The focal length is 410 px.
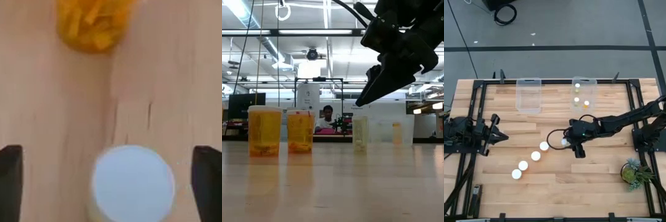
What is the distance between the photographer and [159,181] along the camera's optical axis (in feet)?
0.433

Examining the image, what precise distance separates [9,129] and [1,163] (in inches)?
4.21

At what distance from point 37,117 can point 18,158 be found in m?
0.104

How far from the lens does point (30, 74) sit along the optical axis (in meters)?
0.206

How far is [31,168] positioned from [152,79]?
77mm

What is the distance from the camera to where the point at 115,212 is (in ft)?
0.417

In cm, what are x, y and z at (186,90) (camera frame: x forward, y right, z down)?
(21.4, 3.8, -1.1)

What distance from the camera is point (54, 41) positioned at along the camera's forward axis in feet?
0.705

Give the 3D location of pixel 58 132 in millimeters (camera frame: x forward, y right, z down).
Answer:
(197, -26, 10)

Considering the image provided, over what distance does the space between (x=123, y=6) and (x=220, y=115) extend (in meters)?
0.076

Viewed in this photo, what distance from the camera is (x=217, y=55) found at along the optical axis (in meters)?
0.224

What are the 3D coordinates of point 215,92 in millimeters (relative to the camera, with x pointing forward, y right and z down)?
(216, 53, -10)

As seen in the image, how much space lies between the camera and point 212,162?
0.097 m

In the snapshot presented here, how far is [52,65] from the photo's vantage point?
21.0 centimetres

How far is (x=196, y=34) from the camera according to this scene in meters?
0.227

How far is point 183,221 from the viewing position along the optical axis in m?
0.190

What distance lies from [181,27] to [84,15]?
0.219 feet
